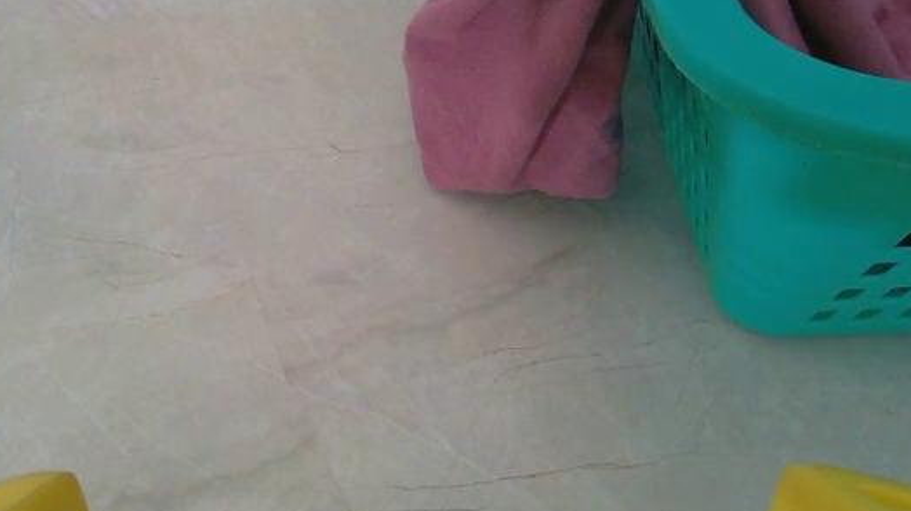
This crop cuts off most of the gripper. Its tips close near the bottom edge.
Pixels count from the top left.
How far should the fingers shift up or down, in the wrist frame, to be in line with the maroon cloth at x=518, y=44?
up: 0.04 m
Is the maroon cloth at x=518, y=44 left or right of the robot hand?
right
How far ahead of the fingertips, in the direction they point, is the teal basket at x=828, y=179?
around 0.05 m
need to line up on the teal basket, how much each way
right: 0.07 m, then up: 0.03 m
